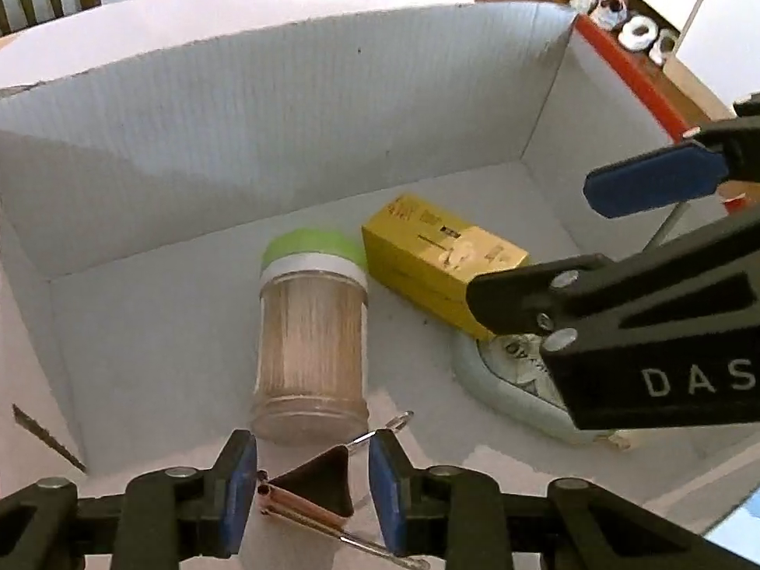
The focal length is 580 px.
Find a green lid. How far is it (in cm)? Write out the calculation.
Position in the image: (303, 241)
Edge pixels: (266, 248), (363, 250)
Span in the image = sqrt((363 - 266)^2 + (250 - 248)^2) = 97 px
Physical span: about 4.0 cm
Depth = focal length * physical span / span in the image = 580 * 4.0 / 97 = 23.9 cm
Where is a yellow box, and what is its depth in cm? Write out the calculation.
Position in the image: (425, 252)
Edge pixels: (415, 303), (460, 219)
Span in the image = sqrt((460 - 415)^2 + (303 - 219)^2) = 95 px
Physical span: about 4.3 cm
Depth = focal length * physical span / span in the image = 580 * 4.3 / 95 = 26.3 cm
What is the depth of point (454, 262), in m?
0.234
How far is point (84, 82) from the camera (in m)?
0.192
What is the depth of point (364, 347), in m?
0.227
